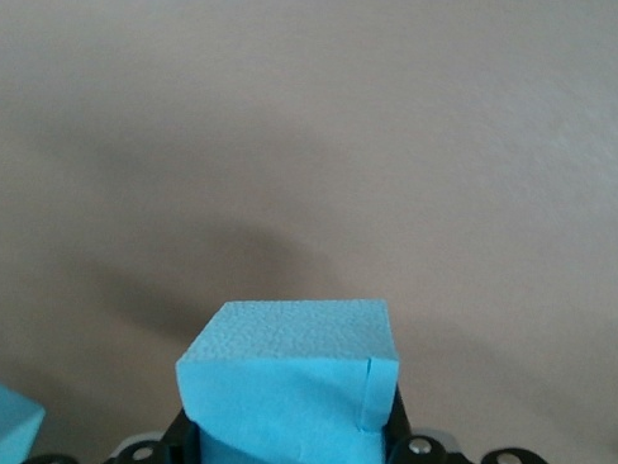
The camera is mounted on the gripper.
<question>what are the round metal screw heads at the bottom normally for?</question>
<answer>They fasten parts together.</answer>
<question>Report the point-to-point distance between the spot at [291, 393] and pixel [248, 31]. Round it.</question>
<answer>The direct distance between the spot at [291, 393] and pixel [248, 31] works out to 19 centimeters.</answer>
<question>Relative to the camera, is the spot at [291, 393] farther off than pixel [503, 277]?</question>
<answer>no</answer>
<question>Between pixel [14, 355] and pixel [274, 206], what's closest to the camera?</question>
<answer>Between pixel [14, 355] and pixel [274, 206], the one that comes first in depth is pixel [274, 206].</answer>
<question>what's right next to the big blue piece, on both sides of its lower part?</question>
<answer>black parts with metal screws</answer>
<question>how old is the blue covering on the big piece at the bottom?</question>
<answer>can't tell its age from a photo</answer>
